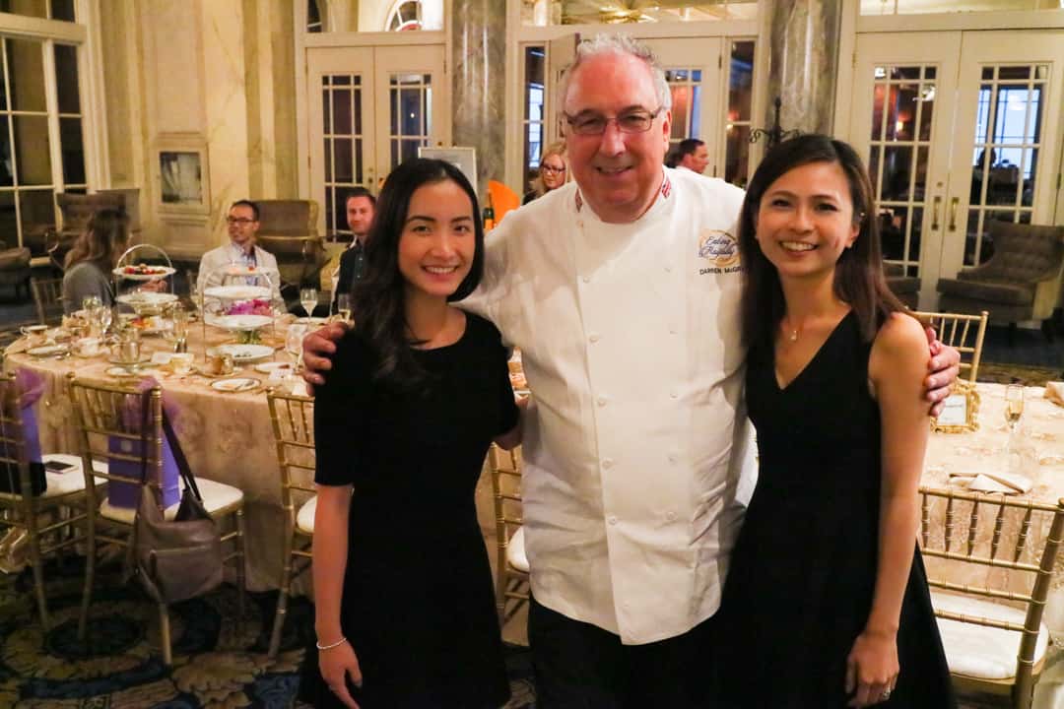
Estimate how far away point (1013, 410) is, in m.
3.14
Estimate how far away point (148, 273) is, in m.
4.51
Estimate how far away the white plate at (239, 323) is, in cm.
386.9
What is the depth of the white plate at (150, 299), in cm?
437.9
